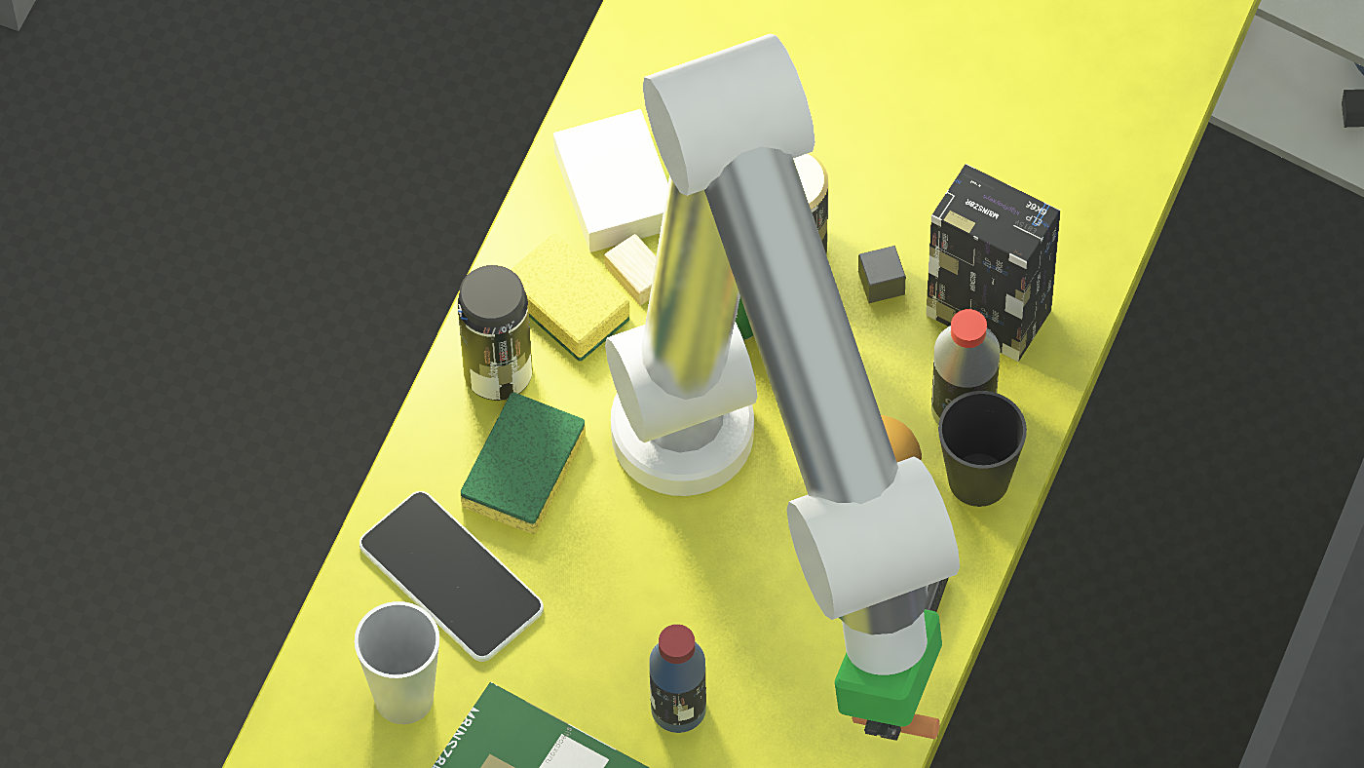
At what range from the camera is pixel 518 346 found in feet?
15.933

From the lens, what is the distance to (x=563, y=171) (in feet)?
16.469

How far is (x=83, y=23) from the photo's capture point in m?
6.170

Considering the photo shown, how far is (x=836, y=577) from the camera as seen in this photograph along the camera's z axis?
421.5 centimetres

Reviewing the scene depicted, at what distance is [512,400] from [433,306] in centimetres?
110.6

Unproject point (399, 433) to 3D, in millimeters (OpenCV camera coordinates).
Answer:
(-243, 42, 4914)

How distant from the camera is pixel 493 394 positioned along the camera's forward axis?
491.2 cm

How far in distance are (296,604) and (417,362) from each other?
0.306m

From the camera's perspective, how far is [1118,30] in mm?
5103

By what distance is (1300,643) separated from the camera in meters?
4.596

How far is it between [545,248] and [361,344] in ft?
3.409

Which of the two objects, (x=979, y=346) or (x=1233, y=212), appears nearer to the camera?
(x=979, y=346)

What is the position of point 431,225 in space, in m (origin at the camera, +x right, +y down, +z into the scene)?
(-0.265, -0.167, 6.043)

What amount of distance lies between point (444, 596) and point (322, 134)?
1.359m

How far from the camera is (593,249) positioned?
4.994 meters
